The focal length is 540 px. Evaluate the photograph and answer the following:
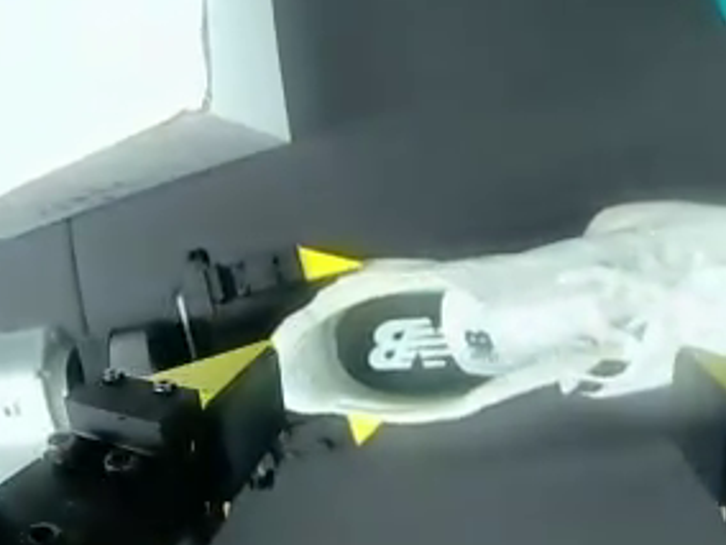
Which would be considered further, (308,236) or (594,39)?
(308,236)

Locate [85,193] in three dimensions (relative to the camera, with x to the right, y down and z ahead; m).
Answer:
(-0.226, -0.050, 0.391)

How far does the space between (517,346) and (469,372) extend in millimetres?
42

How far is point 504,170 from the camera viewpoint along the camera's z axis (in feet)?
1.06

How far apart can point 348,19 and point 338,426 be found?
0.27 m

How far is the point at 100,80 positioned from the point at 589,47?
12.57 inches

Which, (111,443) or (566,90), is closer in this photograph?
(111,443)

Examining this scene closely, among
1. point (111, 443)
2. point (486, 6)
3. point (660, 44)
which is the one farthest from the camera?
point (486, 6)

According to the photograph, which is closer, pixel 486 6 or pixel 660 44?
pixel 660 44

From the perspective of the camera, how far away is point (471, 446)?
348 mm

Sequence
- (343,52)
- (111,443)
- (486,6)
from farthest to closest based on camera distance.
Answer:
(343,52), (486,6), (111,443)

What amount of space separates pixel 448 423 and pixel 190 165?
10.00 inches

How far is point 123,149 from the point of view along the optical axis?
317mm

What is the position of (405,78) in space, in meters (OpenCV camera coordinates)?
(0.026, -0.128, 0.340)

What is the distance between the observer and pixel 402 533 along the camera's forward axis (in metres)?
0.37

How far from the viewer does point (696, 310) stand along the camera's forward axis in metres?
0.23

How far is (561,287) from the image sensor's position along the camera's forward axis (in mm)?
244

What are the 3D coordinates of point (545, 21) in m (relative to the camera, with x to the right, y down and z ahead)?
(0.115, -0.160, 0.305)

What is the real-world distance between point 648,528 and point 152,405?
36.0 centimetres

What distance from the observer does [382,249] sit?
0.35m

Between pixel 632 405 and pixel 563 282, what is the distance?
131 millimetres

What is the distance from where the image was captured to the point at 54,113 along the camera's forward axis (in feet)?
1.07

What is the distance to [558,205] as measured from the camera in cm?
31.4
